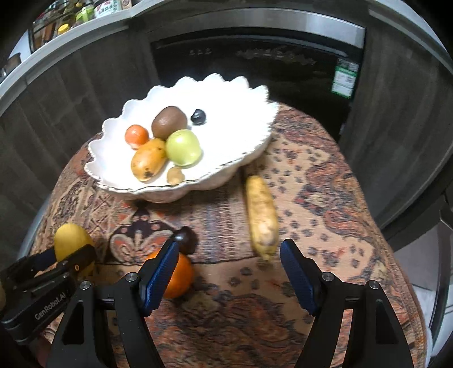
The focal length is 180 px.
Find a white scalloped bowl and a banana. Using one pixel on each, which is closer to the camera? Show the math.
White scalloped bowl: at (235, 136), depth ≈ 25.5 cm
Banana: at (263, 221), depth ≈ 16.0 cm
Compare the depths: 16.0 < 25.5
Answer: banana
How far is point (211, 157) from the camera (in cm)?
24.1
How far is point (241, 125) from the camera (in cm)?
25.8
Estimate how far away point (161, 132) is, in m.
0.239
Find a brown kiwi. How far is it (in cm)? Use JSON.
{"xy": [170, 120], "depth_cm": 23.7}
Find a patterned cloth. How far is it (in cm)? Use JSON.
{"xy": [241, 316], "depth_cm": 13.2}
